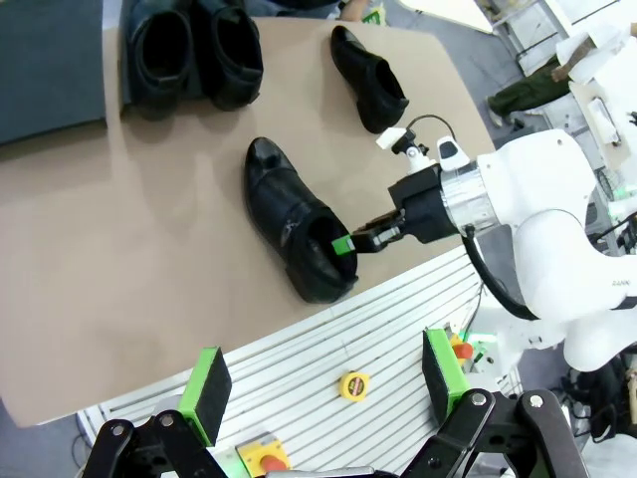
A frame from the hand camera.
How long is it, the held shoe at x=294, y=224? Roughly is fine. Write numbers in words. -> twenty-six centimetres
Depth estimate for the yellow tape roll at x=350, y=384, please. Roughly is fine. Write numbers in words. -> seventy centimetres
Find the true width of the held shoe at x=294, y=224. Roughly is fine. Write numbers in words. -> ten centimetres
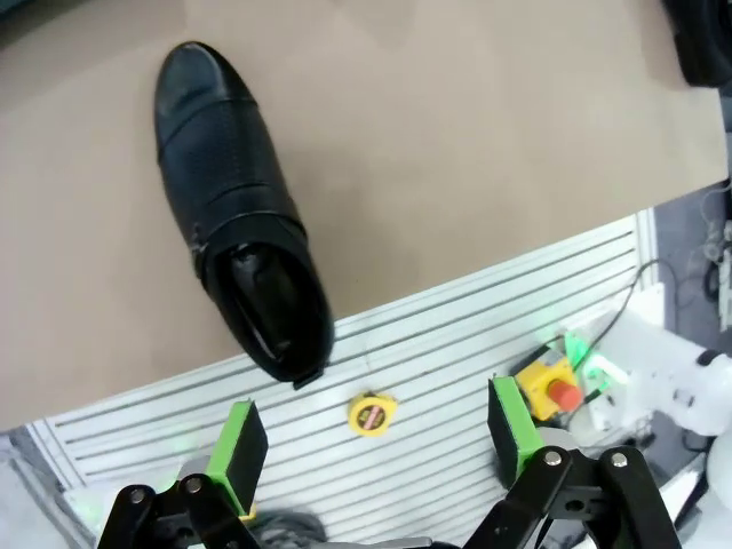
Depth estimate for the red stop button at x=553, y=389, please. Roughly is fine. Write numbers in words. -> fifty-three centimetres
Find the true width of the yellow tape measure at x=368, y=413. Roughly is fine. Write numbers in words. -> six centimetres
